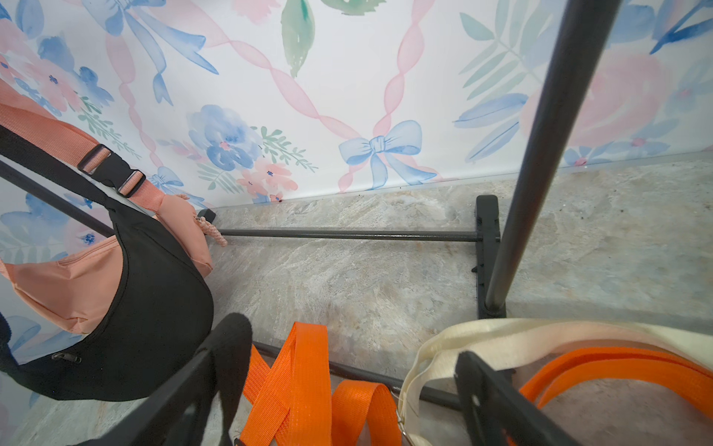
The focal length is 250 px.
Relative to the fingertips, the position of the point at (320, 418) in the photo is lower.
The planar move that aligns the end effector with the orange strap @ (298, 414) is 3.9 cm left and 15.9 cm down.
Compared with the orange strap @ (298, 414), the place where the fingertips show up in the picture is higher.
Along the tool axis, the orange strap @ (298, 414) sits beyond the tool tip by 6.8 cm.
